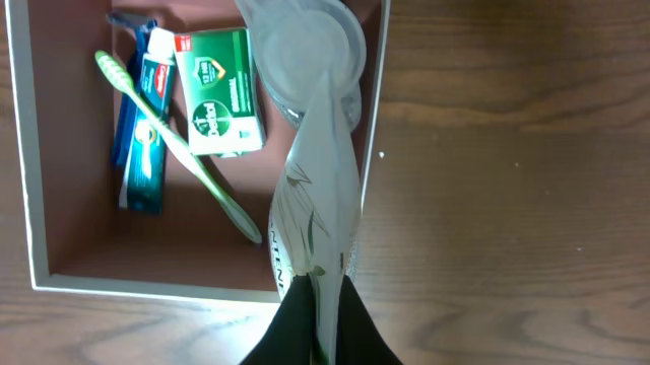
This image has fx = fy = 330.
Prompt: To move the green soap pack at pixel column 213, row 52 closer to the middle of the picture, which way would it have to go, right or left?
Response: right

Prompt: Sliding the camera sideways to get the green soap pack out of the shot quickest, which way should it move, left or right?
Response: right

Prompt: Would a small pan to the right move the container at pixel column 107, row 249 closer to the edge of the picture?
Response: yes

